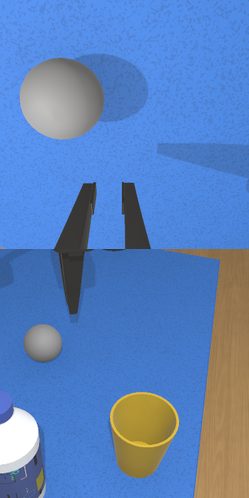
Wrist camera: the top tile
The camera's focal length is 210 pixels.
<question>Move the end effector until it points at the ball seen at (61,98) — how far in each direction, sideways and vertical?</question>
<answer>Left: 2.6 centimetres and up: 6.0 centimetres.</answer>
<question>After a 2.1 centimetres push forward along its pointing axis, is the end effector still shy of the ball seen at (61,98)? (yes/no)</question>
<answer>No.</answer>
